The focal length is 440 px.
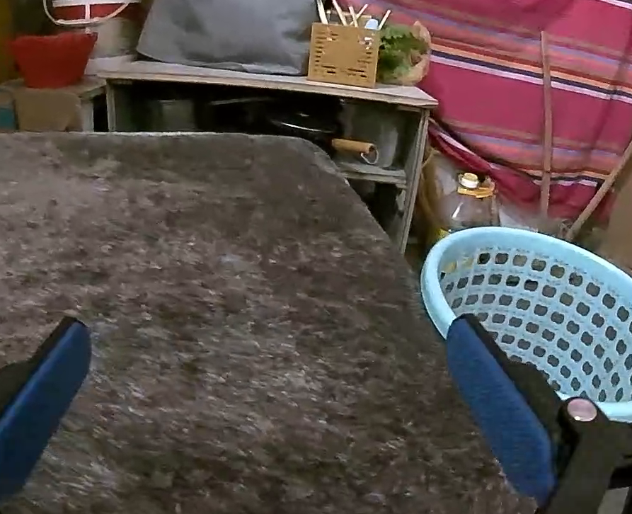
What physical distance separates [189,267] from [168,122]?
800 mm

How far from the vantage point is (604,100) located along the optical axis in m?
1.237

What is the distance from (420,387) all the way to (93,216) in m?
0.317

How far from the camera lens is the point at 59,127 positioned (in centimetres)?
77.1

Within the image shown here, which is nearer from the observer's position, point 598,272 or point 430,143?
point 598,272

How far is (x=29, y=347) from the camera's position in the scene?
0.217m

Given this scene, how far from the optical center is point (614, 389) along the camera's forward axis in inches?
13.24

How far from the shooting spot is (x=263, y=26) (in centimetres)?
87.4

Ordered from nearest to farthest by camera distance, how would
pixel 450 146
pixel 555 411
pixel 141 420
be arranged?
pixel 555 411 → pixel 141 420 → pixel 450 146

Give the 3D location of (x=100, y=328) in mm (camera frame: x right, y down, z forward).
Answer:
(-131, 48, 245)

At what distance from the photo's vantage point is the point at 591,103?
4.093 feet

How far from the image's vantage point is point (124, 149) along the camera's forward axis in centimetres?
52.1

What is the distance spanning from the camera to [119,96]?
90.4cm

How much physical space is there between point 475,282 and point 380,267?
0.145 metres

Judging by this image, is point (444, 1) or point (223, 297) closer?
point (223, 297)

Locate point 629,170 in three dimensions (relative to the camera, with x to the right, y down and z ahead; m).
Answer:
(1.239, -0.272, 1.360)

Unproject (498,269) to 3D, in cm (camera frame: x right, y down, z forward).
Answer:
(19.1, 1.8, 43.0)

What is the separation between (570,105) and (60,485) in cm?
160.4

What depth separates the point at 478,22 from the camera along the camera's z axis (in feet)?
3.722

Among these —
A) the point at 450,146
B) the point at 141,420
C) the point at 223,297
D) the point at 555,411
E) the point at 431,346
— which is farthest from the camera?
the point at 450,146

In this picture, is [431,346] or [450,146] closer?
[431,346]

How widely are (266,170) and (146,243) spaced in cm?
20.6

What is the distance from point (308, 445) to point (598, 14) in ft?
5.255
